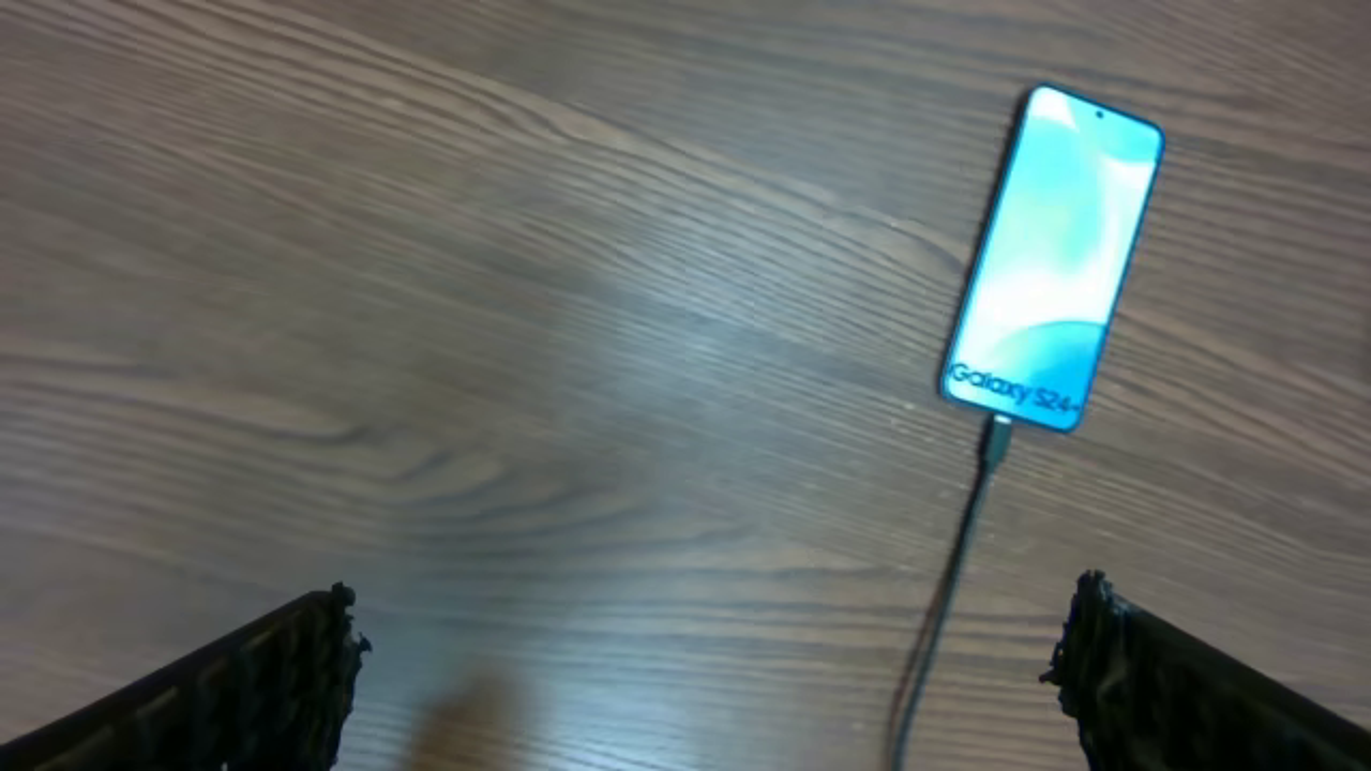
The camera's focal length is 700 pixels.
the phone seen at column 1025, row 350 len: 15.5cm
